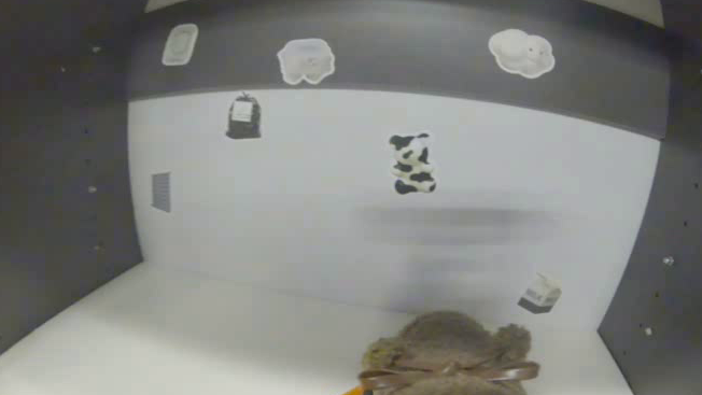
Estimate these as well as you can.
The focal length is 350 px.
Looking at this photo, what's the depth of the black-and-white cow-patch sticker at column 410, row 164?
257 millimetres
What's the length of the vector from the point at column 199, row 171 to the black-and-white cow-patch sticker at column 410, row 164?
186 millimetres
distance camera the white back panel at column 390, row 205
269 millimetres
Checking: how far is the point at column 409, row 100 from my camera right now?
244 millimetres
